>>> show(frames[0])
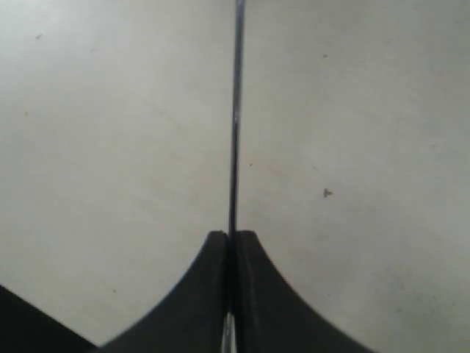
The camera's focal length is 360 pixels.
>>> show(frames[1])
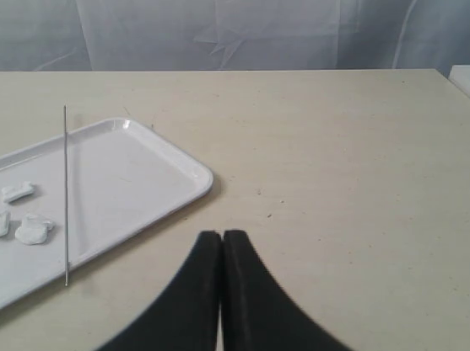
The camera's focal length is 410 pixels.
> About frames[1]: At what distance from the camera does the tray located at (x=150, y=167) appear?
Approximately 446 mm.
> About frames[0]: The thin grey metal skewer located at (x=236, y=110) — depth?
204 mm, roughly.
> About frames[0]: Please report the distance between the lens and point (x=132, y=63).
Approximately 219 mm.
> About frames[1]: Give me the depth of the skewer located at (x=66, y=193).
It's 409 mm away.
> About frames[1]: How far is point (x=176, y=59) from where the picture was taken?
About 757 mm from the camera.
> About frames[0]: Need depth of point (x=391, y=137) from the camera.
Roughly 187 mm from the viewpoint.
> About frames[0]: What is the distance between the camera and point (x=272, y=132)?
Around 201 mm.
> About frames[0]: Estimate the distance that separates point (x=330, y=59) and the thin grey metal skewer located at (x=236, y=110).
About 57 mm apart.
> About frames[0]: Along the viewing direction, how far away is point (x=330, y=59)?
Depth: 193 mm.
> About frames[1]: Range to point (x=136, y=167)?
It's 445 mm away.
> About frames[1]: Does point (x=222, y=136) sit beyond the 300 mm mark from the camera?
yep
